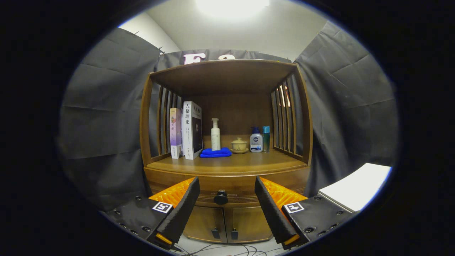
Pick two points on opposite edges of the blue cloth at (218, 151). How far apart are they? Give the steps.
Actual span ≈ 13.2 cm
Edge pixels: (200, 153), (231, 151)
Span in the image = √((231 − 200)² + (153 − 151)²) = 31 px
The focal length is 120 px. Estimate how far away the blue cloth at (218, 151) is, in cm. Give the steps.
Depth = focal length × actual span ÷ span in the image = 120 × 13.2 ÷ 31 = 51.1 cm
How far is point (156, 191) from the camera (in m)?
0.292
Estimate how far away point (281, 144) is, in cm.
53.7
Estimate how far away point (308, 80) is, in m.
1.039
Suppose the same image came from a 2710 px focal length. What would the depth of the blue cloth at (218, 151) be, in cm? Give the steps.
Depth = focal length × actual span ÷ span in the image = 2710 × 13.2 ÷ 31 = 1153.9 cm
